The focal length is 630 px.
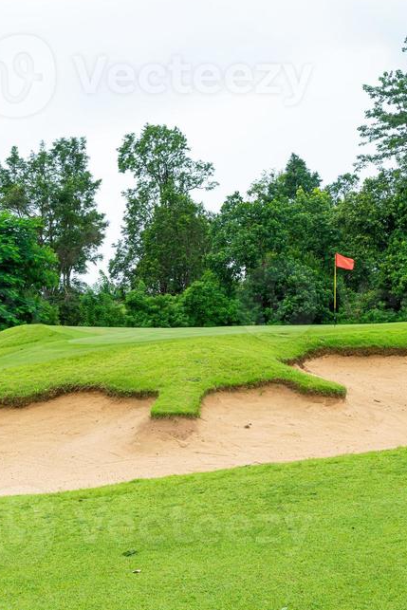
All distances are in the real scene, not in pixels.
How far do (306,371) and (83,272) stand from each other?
39221 mm

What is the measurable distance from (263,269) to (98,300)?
12.5 m

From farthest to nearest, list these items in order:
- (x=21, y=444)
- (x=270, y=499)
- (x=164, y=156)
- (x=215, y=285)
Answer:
(x=164, y=156), (x=215, y=285), (x=21, y=444), (x=270, y=499)

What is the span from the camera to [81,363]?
13.3 metres

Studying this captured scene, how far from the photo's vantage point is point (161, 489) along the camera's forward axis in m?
6.73

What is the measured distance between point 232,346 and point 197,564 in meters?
9.36

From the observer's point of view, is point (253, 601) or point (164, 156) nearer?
point (253, 601)

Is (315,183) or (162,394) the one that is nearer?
(162,394)

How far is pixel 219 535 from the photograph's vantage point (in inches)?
200

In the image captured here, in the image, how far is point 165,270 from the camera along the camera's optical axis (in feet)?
159

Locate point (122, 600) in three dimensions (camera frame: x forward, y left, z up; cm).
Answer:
(401, 52, -189)

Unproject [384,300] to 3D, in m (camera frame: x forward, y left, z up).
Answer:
(34.44, -9.82, 0.25)

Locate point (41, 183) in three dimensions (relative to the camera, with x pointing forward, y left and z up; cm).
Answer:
(4779, 1230, 919)

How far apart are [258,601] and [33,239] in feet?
106

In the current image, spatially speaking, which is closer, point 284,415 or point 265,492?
point 265,492

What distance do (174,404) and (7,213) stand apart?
26.6 meters

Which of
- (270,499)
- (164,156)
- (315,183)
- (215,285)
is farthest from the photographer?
(315,183)

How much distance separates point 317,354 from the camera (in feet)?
47.1

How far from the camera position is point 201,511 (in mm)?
5741

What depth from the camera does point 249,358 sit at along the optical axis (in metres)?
12.7

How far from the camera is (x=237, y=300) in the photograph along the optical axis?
3692 centimetres

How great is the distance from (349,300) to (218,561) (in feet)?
112

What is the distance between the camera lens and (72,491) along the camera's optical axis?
277 inches
